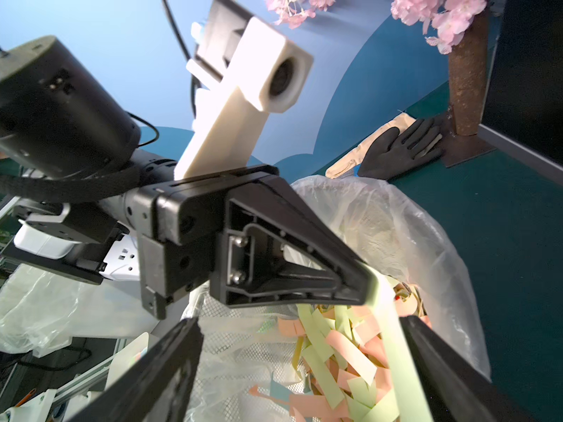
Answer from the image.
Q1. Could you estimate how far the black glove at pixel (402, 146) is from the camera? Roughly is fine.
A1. Roughly 20 in from the viewpoint.

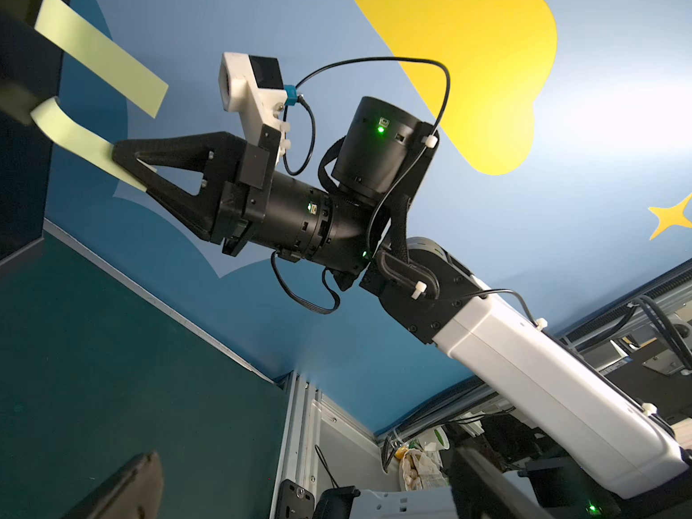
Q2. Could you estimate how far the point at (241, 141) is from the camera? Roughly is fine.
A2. Roughly 8 in from the viewpoint.

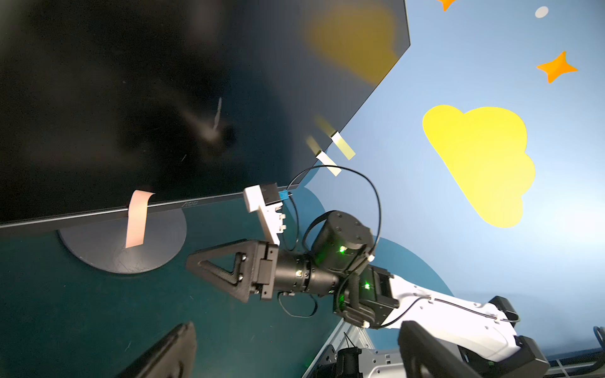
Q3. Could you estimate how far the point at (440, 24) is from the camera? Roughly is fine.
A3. Roughly 22 in from the viewpoint.

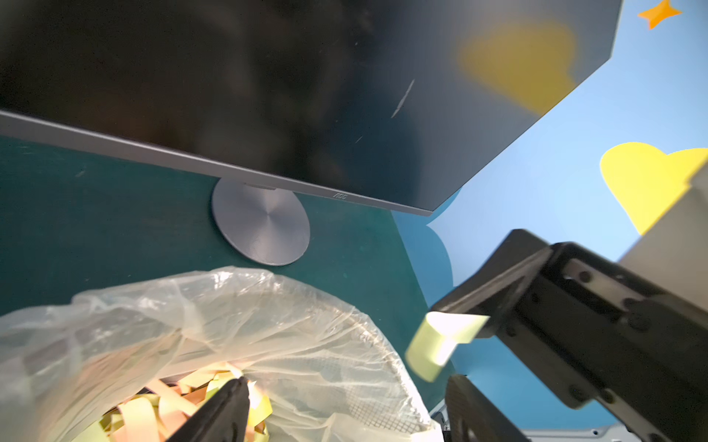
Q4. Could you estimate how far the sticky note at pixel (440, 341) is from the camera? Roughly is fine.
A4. Roughly 5 in from the viewpoint.

